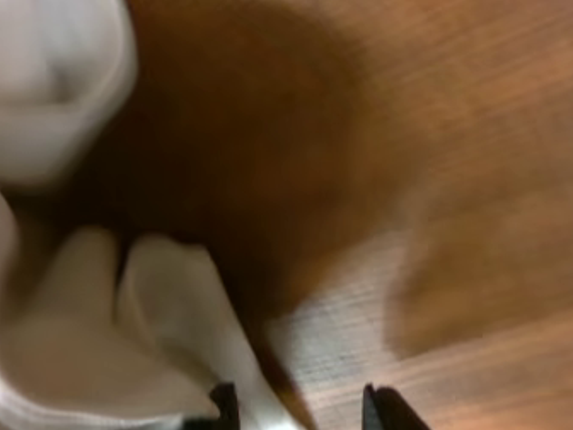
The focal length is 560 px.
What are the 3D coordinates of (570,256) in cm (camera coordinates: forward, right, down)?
(8.6, 4.6, 0.7)

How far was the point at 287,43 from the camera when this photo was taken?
0.086 metres

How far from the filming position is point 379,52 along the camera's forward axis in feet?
0.269

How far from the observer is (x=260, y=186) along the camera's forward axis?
0.098 meters

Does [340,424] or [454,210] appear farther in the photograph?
[340,424]

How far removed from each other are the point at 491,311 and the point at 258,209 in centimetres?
4.5

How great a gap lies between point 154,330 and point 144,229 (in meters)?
0.020

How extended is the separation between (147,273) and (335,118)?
4.5cm

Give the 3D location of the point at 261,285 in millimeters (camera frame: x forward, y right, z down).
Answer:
(107, -5, 14)

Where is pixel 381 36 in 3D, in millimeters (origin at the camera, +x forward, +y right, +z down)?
(81, 14, -26)

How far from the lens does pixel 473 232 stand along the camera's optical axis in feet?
0.295

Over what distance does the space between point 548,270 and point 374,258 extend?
0.094 feet

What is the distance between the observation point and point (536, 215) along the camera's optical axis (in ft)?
0.280

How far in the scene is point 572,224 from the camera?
3.31 inches

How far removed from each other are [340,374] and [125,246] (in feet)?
0.162

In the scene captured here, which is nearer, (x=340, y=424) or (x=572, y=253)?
(x=572, y=253)

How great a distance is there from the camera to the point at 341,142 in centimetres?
9.0

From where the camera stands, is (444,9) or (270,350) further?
(270,350)

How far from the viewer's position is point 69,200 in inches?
4.25

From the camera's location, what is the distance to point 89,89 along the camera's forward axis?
0.094 meters

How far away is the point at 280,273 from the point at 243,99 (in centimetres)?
3.3
